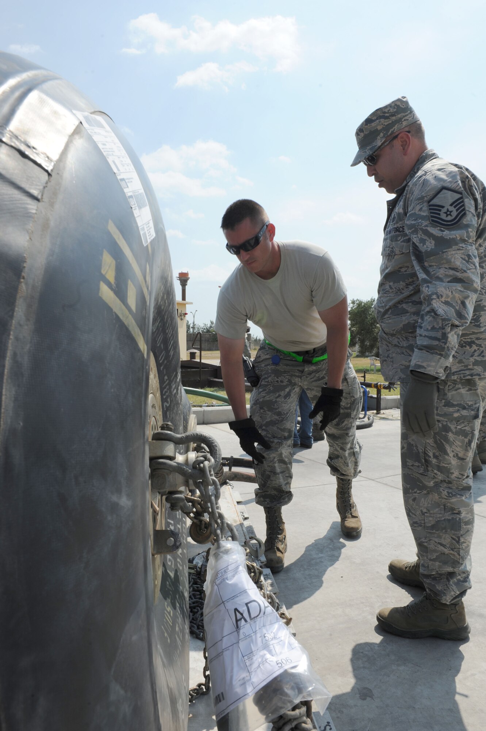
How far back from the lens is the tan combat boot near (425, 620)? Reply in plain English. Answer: Estimated at 7.0 ft.
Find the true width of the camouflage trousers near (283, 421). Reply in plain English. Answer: I'd say 1.5 ft.
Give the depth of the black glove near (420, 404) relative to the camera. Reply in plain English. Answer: About 6.7 ft.
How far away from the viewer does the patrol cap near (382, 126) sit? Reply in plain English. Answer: Looks like 7.5 ft.
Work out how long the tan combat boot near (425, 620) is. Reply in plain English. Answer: 0.9 ft.
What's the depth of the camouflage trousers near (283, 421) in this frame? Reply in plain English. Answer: I'd say 9.4 ft.
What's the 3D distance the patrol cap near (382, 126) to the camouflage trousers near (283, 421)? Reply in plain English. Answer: The distance is about 4.0 ft.
